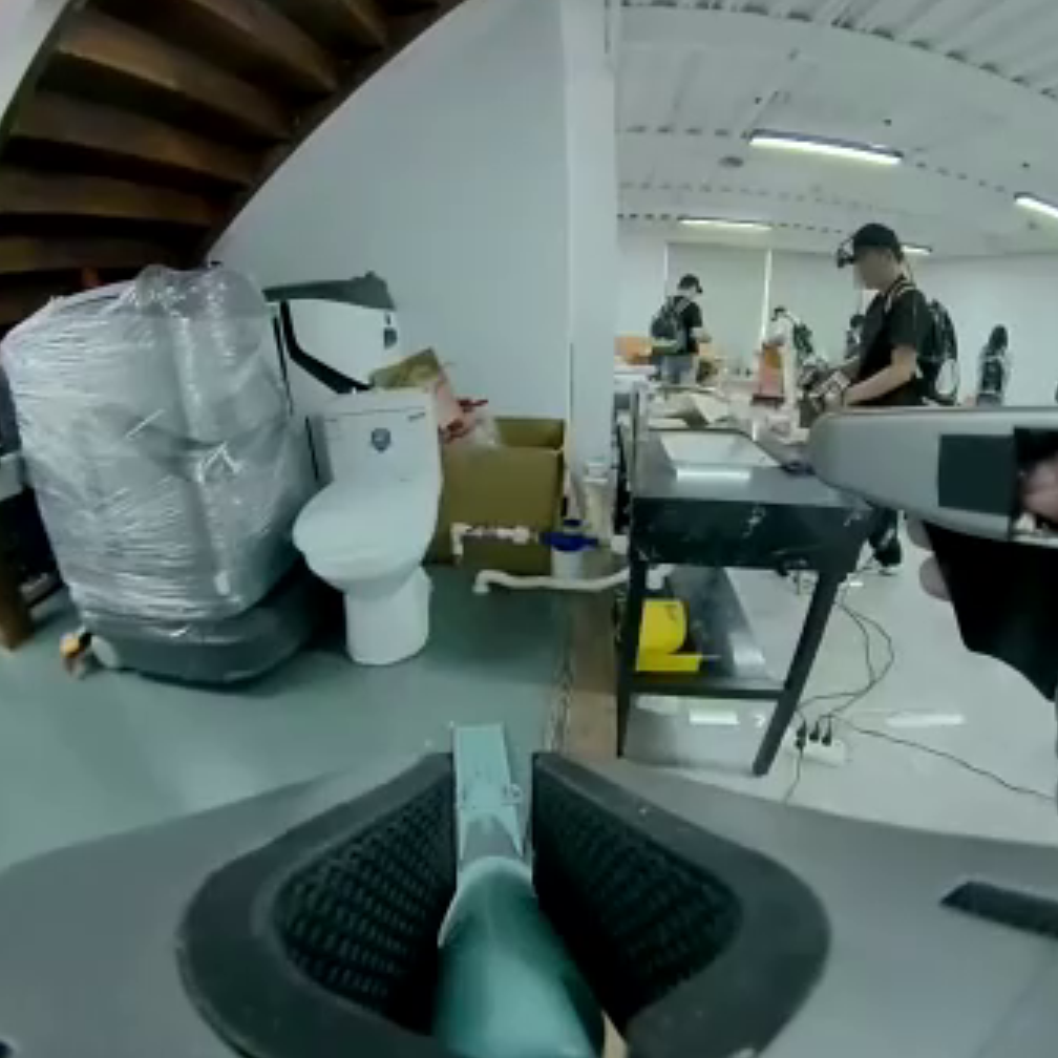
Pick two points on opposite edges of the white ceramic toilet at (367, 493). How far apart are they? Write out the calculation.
True size: about 86.7 cm
Opposite edges: (353, 659), (377, 392)
Size in the image = sqrt((377 - 353)^2 + (659 - 392)^2) = 268 px
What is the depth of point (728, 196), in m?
4.79
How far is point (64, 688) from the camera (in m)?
1.29
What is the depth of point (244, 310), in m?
1.19
